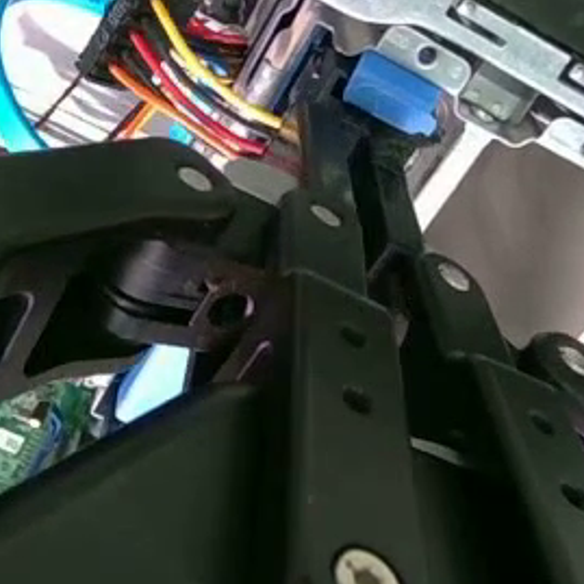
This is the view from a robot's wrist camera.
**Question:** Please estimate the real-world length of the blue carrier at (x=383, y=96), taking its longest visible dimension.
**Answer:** 1.7 cm, roughly.

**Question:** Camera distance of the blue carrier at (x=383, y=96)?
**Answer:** Roughly 15.1 cm from the viewpoint.

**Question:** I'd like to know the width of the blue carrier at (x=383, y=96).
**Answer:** Approximately 1.1 cm.

